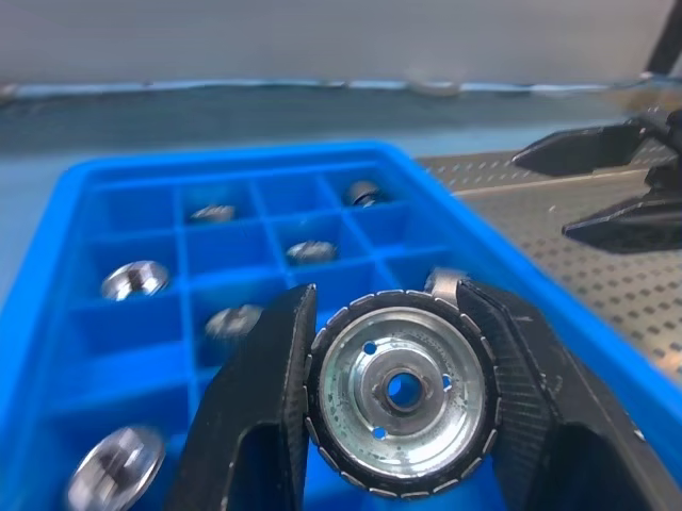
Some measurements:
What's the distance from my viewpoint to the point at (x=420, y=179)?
29.0 cm.
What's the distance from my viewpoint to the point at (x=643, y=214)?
19.9 cm.
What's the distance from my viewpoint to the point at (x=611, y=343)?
17.0 cm.
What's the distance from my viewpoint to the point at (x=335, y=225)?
28.4 cm.
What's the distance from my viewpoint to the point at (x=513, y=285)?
20.8 cm.
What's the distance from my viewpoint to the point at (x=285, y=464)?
6.2 cm.
